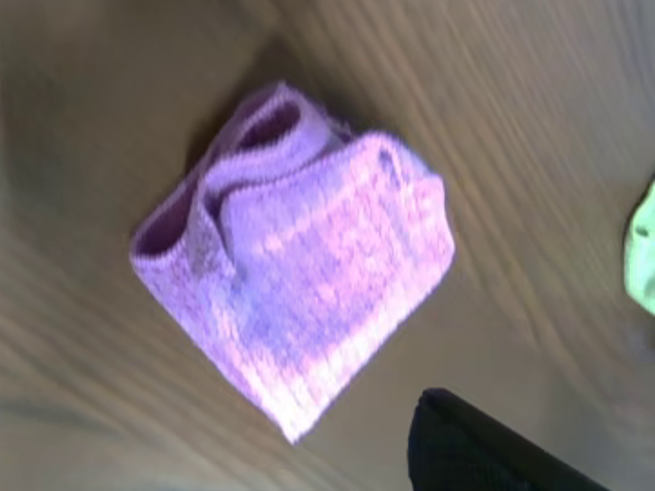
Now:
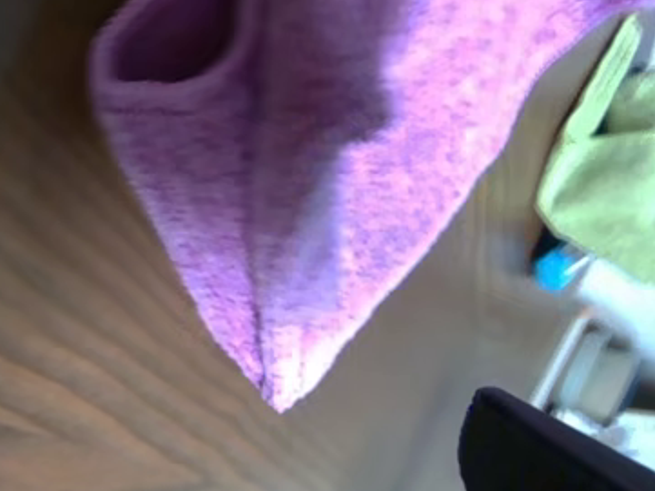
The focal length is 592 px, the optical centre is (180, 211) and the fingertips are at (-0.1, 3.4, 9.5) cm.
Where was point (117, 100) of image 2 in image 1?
[138, 266]
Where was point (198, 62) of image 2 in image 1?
[164, 248]
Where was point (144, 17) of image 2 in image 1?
[157, 222]
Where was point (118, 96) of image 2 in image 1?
[138, 264]
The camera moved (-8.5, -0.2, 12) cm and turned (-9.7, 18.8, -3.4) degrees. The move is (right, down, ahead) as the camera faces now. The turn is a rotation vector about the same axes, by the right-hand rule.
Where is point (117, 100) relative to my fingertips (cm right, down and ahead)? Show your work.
In image 1: (138, 266)
Lens distortion: small
Without the rotation = (138, 266) rotated by (9.7, -18.8, 3.4) degrees = (-70, 156)
Parallax in x = -70 - 117 = -187 px
Pixels from centre = -70 - 180 = -250 px
Depth = (focal length * move right - pixels from centre * move ahead) / parallax = (592 * (-8.5) - (-250) * 12) / (-187) = (-5032 - (-3000)) / (-187) = -2032 / (-187) = 10.9 cm
Right of the camera = (x - centre x) * depth / focal length = (117 - 180) * 10.9 / 592 = -1.2 cm
Down from the camera = (y - centre y) * depth / focal length = (100 - 211) * 10.9 / 592 = -2.0 cm
Offset = (right, down, depth) - fingertips = (-1.2, -2.0, 10.9) - (-0.1, 3.4, 9.5) = (-1.1, -5.4, 1.4) cm
Would closing now pinch that exact spot? no
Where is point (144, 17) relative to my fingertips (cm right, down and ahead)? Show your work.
In image 1: (157, 222)
Lens distortion: small
Without the rotation = (157, 222) rotated by (9.7, -18.8, 3.4) degrees = (-47, 110)
Parallax in x = -47 - 144 = -191 px
Pixels from centre = -47 - 180 = -227 px
Depth = (focal length * move right - pixels from centre * move ahead) / parallax = (592 * (-8.5) - (-227) * 12) / (-191) = (-5032 - (-2724)) / (-191) = -2308 / (-191) = 12.1 cm
Right of the camera = (x - centre x) * depth / focal length = (144 - 180) * 12.1 / 592 = -0.7 cm
Down from the camera = (y - centre y) * depth / focal length = (17 - 211) * 12.1 / 592 = -4.0 cm
Offset = (right, down, depth) - fingertips = (-0.7, -4.0, 12.1) - (-0.1, 3.4, 9.5) = (-0.6, -7.4, 2.6) cm
Would closing now pinch that exact spot? no
